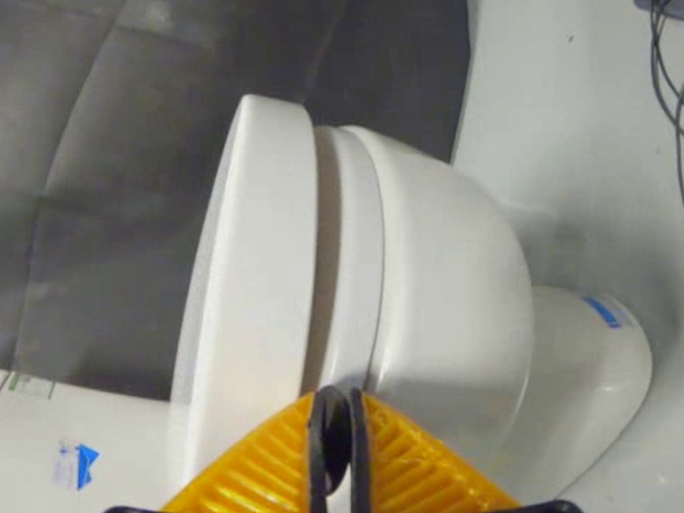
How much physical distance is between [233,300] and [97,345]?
0.690 m

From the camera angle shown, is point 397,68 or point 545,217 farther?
point 397,68

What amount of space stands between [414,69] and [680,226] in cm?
57.9

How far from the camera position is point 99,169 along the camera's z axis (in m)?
0.621

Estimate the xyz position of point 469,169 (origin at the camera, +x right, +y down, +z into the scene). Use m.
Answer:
(0.223, -0.171, 0.750)

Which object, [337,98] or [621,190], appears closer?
[621,190]

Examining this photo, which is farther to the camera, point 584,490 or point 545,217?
point 545,217

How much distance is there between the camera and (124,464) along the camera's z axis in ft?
1.357

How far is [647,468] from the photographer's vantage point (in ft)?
1.008

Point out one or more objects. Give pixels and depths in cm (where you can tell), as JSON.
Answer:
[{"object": "toilet", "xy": [443, 278]}, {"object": "pale floor", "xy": [567, 112], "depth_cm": 55.0}, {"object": "lid", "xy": [249, 263]}]

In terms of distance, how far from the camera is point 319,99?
2.332ft

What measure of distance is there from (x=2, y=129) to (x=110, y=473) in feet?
1.966

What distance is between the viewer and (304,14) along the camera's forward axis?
0.663m

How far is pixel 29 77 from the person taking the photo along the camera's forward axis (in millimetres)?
536

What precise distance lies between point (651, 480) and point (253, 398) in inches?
15.84

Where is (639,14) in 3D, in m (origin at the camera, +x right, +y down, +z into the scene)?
(0.411, -0.372, 0.430)

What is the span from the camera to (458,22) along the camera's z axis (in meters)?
0.788

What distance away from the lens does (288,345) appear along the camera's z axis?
14.3 cm
